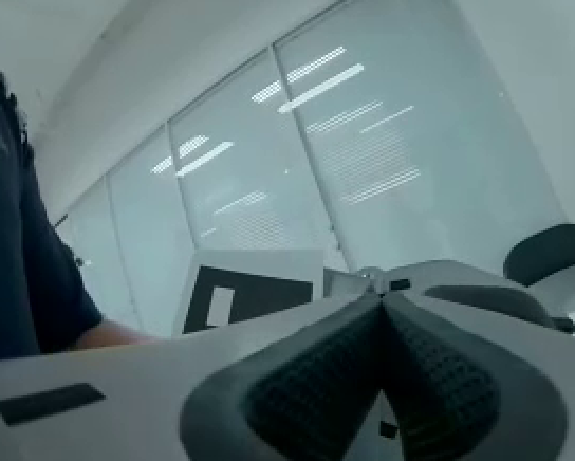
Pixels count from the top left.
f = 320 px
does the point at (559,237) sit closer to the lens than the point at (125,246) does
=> yes
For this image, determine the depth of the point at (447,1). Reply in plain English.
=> Its depth is about 1.23 meters.
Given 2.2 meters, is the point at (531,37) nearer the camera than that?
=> yes
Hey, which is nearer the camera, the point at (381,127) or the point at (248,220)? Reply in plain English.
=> The point at (381,127) is closest.
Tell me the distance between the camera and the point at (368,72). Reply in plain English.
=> That's 1.56 meters.
